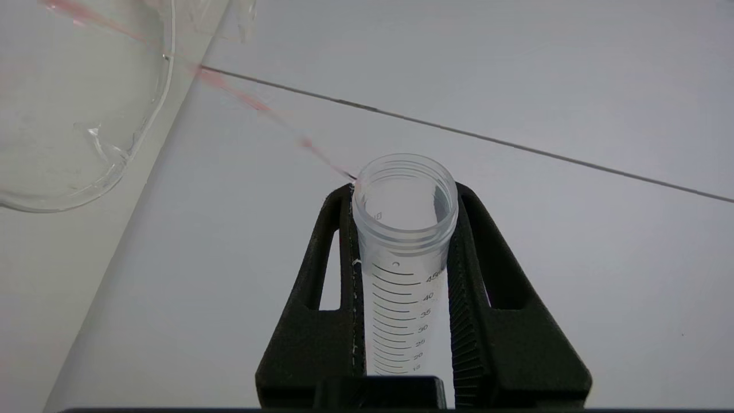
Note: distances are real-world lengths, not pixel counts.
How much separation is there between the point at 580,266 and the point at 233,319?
35.0 cm

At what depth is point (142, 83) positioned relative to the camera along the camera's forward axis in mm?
294

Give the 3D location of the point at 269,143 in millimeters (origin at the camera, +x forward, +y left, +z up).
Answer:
(381, 103, 70)

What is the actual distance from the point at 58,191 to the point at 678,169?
0.617m

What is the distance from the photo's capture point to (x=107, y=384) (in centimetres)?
28.4

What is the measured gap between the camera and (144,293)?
311 mm

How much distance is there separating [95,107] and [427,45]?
14.27 inches

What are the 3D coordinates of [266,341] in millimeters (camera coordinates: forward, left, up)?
(316, 88, -110)

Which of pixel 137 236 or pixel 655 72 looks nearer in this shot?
pixel 137 236

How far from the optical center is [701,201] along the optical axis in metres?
0.443

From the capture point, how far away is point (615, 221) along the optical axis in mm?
418

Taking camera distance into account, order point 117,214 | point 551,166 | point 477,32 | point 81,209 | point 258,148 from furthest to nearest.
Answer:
1. point 477,32
2. point 551,166
3. point 258,148
4. point 117,214
5. point 81,209

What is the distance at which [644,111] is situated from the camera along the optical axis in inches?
18.83

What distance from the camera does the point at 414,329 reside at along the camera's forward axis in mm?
184

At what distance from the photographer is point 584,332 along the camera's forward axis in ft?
1.216

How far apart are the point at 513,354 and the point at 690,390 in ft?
1.349

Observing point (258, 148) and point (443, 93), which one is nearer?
point (258, 148)
